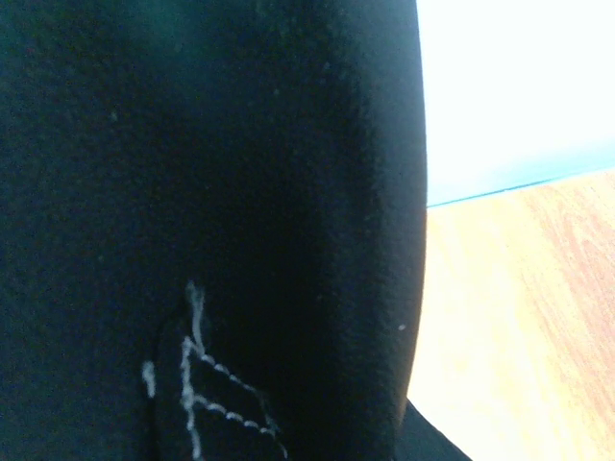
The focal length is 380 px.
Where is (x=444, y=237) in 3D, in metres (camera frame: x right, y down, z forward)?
(0.231, 0.017, 0.623)

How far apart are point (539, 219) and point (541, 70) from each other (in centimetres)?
23.5

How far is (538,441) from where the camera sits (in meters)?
0.370

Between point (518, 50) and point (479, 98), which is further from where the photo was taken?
point (479, 98)

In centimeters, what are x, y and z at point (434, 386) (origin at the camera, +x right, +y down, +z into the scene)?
(15.5, 19.0, 44.8)

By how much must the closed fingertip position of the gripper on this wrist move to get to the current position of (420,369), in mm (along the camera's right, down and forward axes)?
(144, 143, 375)

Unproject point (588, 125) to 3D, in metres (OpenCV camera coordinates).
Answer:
(0.482, -0.174, 0.635)

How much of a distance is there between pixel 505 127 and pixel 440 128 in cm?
11.1

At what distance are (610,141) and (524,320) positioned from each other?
16.16 inches

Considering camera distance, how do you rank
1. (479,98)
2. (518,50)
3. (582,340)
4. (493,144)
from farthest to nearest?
1. (493,144)
2. (479,98)
3. (518,50)
4. (582,340)

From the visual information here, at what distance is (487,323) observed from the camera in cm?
48.3

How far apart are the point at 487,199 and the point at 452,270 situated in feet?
0.561

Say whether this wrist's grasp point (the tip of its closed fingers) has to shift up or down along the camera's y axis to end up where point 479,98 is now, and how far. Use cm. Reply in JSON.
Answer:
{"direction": "up", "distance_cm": 25.0}

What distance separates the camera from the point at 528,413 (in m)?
0.392

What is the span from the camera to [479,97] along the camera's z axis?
0.626 metres

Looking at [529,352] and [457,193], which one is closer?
[529,352]

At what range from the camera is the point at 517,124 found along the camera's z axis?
648 millimetres

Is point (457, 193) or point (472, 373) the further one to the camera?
point (457, 193)

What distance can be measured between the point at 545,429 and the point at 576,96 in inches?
20.34

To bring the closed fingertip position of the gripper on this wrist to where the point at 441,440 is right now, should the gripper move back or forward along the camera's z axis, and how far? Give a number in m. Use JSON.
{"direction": "back", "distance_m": 0.041}

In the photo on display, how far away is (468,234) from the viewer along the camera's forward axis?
607 mm

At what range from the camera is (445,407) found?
0.425 meters

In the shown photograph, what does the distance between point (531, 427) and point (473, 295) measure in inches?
7.04

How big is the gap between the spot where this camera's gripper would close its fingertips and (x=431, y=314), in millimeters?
470

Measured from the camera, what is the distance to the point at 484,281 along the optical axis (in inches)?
20.90

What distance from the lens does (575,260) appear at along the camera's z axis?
1.651 ft

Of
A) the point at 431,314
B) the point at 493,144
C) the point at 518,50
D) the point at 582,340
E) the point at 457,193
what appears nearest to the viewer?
the point at 582,340
